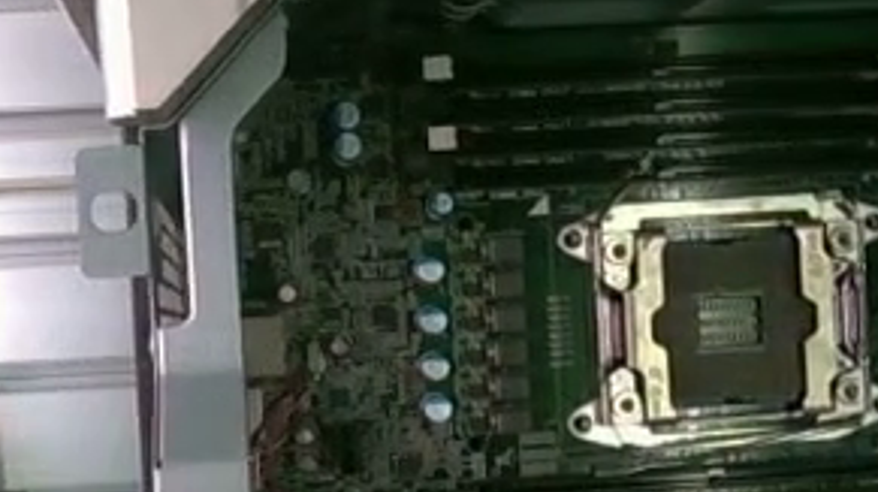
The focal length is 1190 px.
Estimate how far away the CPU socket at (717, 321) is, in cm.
36.8
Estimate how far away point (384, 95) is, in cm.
35.6
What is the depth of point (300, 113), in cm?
35.7
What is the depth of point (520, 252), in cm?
35.4
